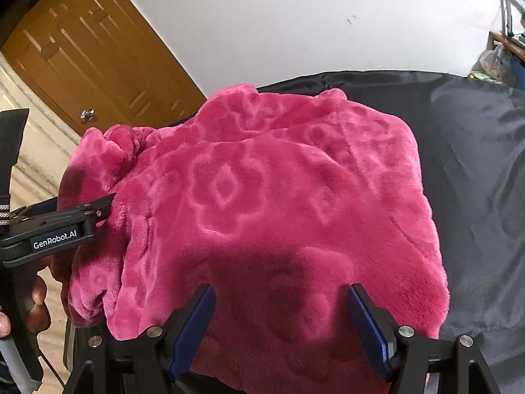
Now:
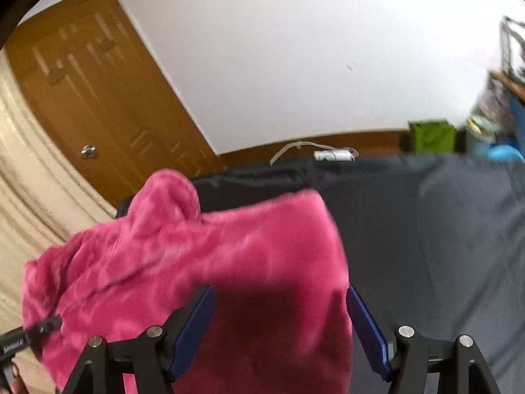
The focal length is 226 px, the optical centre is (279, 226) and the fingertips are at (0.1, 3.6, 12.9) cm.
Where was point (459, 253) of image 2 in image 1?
[472, 142]
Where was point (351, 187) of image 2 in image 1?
[369, 91]
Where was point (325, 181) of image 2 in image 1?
[345, 87]
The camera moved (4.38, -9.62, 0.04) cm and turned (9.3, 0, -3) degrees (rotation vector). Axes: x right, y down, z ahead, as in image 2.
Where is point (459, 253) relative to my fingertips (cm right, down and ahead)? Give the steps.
In image 1: (472, 142)
Lens distortion: too large to triangulate
Depth by eye: about 20.6 cm
Right of the camera: about 21.7 cm
Down from the camera: about 3.2 cm
Offset = (right, down, depth) - fingertips = (21.7, 3.2, 20.6) - (0.1, 3.6, 12.9) = (21.6, -0.4, 7.7) cm
Would closing now pinch that exact spot? no
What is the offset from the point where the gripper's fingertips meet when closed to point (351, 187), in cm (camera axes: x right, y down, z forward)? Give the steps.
In image 1: (369, 91)
Lens distortion: too large to triangulate
Depth by eye: about 31.3 cm
Right of the camera: about 10.5 cm
Down from the camera: about -5.8 cm
Offset = (right, down, depth) - fingertips = (10.5, -5.8, 31.3) - (0.1, 3.6, 12.9) = (10.4, -9.4, 18.4) cm
Would closing now pinch that exact spot? no
